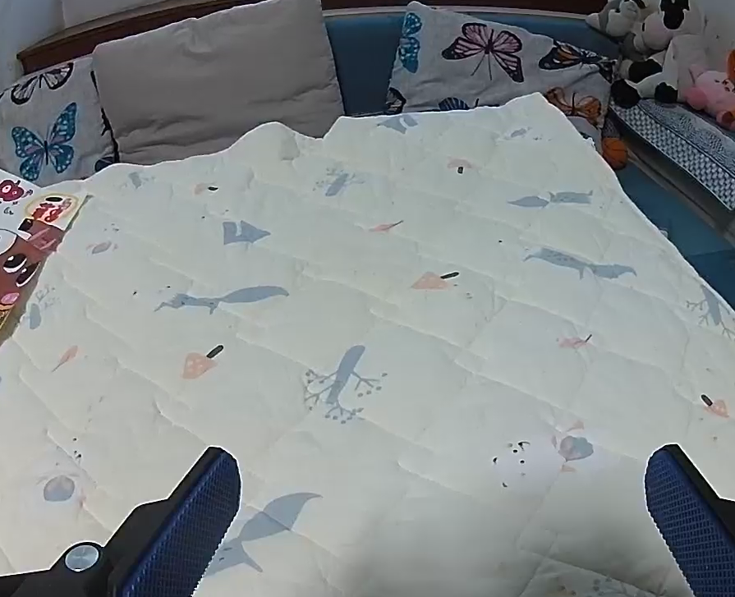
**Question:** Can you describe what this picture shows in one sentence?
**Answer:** Two blue-padded gripper fingers reach over a cream quilted cover printed with foxes and other small designs, with a gray cushion, butterfly-patterned pillows and stuffed animals behind it and a colorful package at the left edge.

**Question:** The point at (452, 342) — depth? Use a full sentence.
**Answer:** The point at (452, 342) sits 32.7 cm from the camera.

**Question:** Estimate how far from the lens the cream quilt near (359, 326) is. Use a full sentence.
**Answer:** The photo places the cream quilt near (359, 326) at a depth of 34.5 cm.

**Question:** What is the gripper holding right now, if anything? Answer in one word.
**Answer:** Nothing

**Question:** Which is further into the scene, the point at (417, 334) or the point at (85, 468)? Use a full sentence.
**Answer:** Between the point at (417, 334) and the point at (85, 468), the more distant from the lens is the point at (417, 334).

